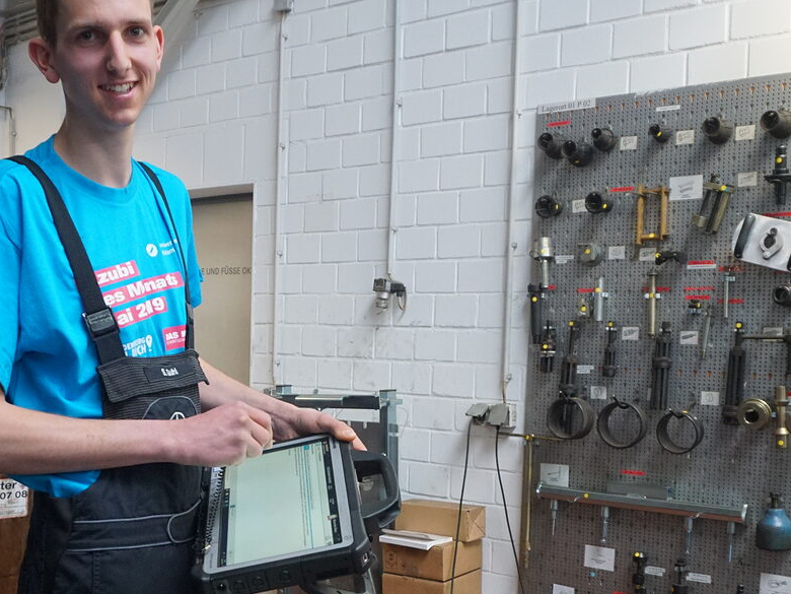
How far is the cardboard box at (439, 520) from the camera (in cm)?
345.3
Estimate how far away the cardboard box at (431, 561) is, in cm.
331.8
